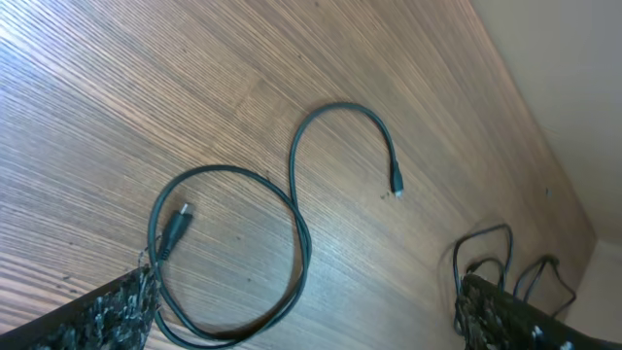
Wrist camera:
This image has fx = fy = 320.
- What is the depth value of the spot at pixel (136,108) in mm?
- About 245mm
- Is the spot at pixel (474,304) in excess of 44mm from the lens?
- Yes
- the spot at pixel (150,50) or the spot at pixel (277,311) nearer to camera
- The spot at pixel (150,50)
